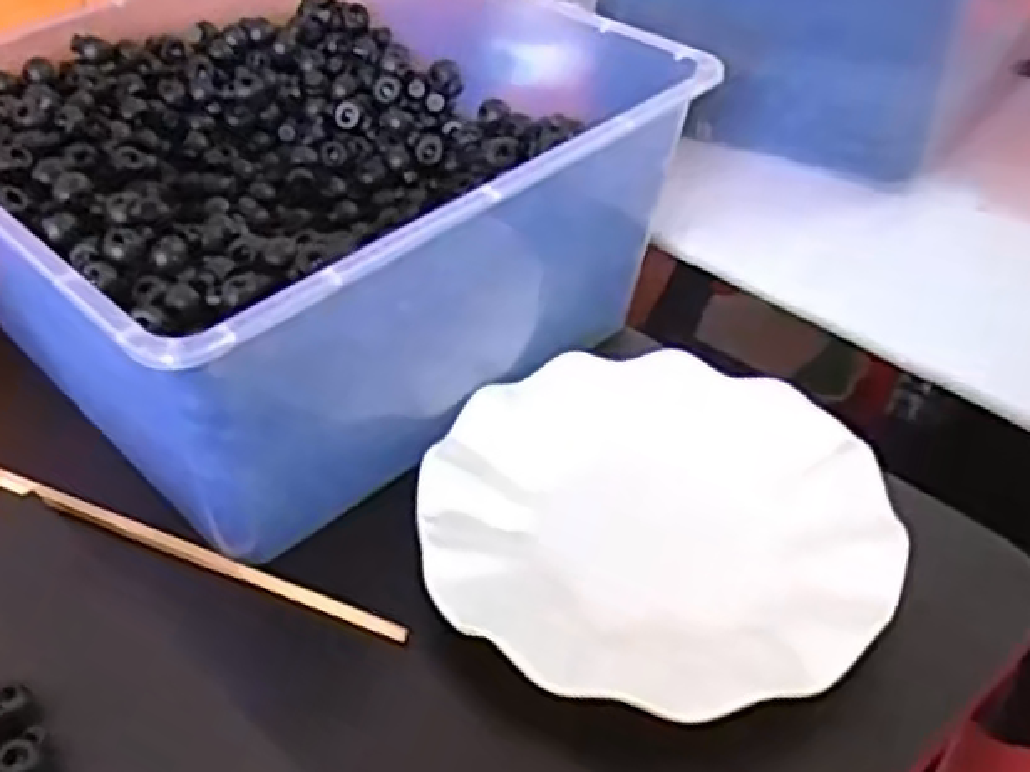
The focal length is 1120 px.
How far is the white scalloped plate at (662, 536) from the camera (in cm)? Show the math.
Edge pixels: (416, 536), (908, 536)
Actual size ≈ 20.3 cm
Size in pixels = 908 - 416 = 492 px
Distance from the camera = focal length · actual size / size in pixels = 1120 · 20.3 / 492 = 46.2 cm
